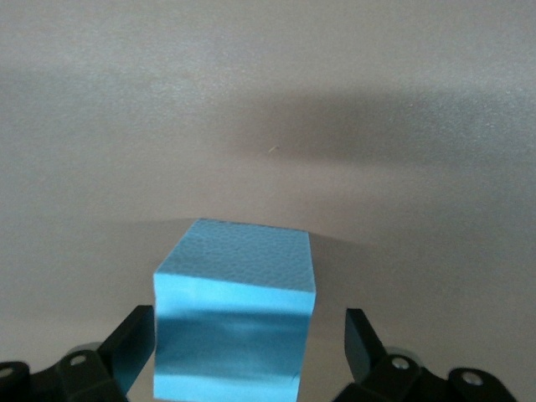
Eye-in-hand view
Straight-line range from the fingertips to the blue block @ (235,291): 0.060 meters.
